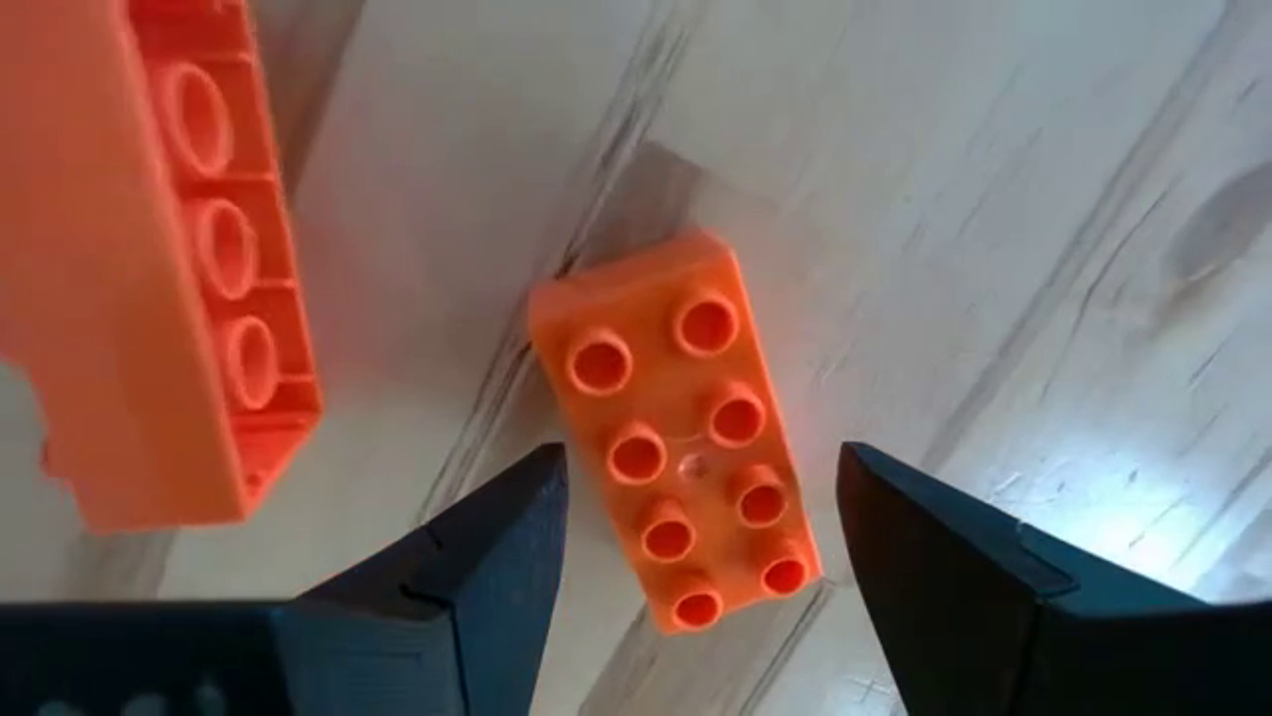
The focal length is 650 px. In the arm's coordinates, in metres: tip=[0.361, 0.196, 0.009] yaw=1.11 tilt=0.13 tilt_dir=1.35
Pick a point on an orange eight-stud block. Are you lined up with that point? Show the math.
Orange eight-stud block: at (646, 341)
Spot straight below the gripper: (709, 468)
Gap right in the image ≈ -0.012 m
Gap up in the image ≈ 0.026 m
Image right, in the arm's axes = (cos(yaw), sin(yaw)) = (cos(1.11), sin(1.11)) = (0.445, 0.896)
Image up, in the arm's axes = (-sin(yaw), cos(yaw)) = (-0.896, 0.445)
Move = gap right · image right + gap up · image up = -0.012 · (0.445, 0.896) + 0.026 · (-0.896, 0.445) = (-0.029, 0.001) m
Goal = tip + move = (0.361, 0.196) + (-0.029, 0.001) = (0.332, 0.197) m
Distance to move = √((-0.029)² + 0.001²) = 0.029 m
Lined up (within 0.02 m)? 0.029 ≥ 0.02, so no
